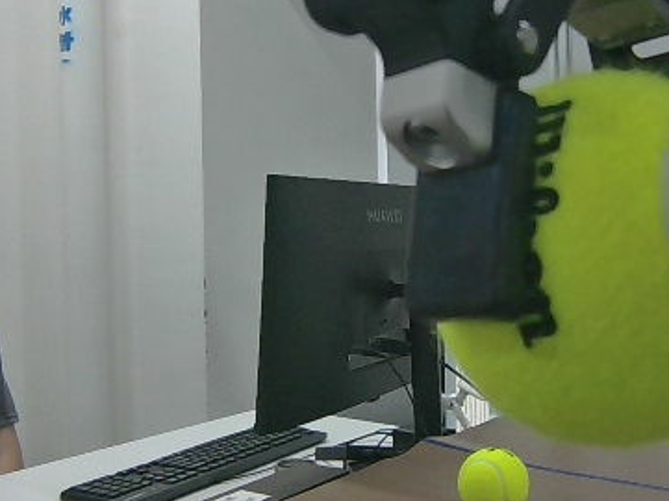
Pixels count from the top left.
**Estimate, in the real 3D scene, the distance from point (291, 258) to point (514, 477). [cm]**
39.7cm

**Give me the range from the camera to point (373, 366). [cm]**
124.5cm

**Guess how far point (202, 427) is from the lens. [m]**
1.673m

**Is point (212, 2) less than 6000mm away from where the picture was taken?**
yes

